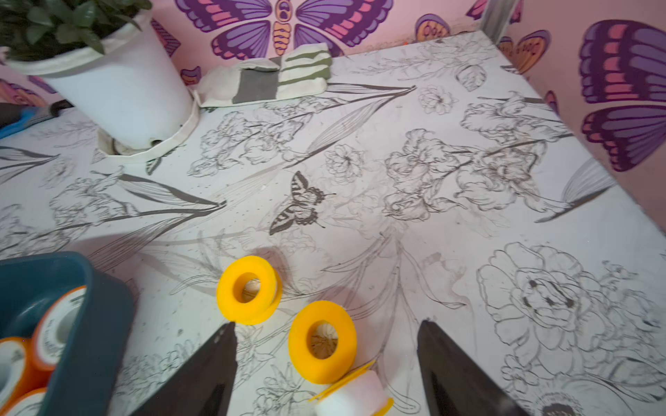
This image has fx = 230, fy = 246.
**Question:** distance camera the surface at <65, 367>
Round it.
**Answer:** Estimated at 7 in.

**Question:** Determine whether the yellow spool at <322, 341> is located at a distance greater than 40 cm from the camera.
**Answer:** no

